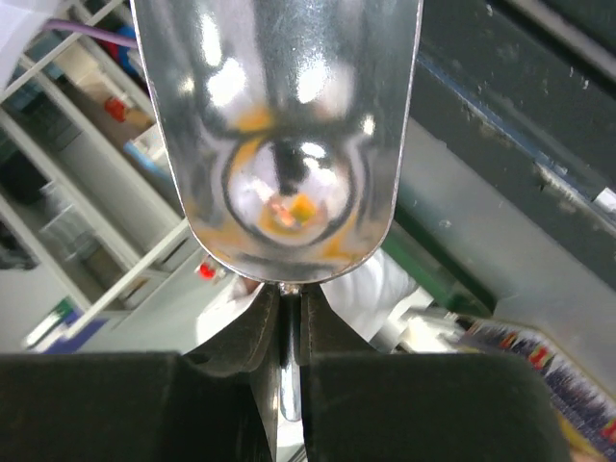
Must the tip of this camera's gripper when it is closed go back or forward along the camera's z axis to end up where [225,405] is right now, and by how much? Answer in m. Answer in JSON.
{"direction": "back", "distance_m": 0.107}

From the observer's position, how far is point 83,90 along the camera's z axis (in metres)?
2.294

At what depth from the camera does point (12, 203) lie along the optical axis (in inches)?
83.92

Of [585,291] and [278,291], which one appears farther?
[585,291]

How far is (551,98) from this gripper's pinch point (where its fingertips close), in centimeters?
16.2

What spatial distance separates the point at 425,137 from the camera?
310 mm

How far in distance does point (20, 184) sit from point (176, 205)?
966mm

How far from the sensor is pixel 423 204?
0.423 m

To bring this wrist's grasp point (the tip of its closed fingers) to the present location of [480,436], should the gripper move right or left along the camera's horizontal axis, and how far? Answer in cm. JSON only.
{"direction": "right", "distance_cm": 2.0}

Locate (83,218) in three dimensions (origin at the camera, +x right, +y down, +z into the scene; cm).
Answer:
(-130.9, -8.7, 215.8)

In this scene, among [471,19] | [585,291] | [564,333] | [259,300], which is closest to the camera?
[259,300]

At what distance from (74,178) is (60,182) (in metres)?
0.126

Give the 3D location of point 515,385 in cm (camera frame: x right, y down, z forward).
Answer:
(1.8, 1.3, 3.2)

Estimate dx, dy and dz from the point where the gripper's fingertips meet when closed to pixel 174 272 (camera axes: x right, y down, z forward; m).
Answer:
(-0.836, 0.227, 2.189)

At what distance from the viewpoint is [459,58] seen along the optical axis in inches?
8.54

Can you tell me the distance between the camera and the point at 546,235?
0.285m

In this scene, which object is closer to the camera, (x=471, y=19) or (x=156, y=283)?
(x=471, y=19)

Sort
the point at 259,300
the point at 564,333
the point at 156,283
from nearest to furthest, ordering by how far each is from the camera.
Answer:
the point at 259,300, the point at 564,333, the point at 156,283

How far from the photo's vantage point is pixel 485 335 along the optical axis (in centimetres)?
53.5

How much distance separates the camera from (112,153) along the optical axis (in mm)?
2073

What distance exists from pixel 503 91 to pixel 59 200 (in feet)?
8.358

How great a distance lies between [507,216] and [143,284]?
2.262 meters

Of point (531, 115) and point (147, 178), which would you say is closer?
point (531, 115)

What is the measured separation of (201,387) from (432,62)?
9.87 inches

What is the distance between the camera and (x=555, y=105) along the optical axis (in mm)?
192

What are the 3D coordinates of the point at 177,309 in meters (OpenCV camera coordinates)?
(-0.833, 0.478, 2.360)

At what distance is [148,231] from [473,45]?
2180mm
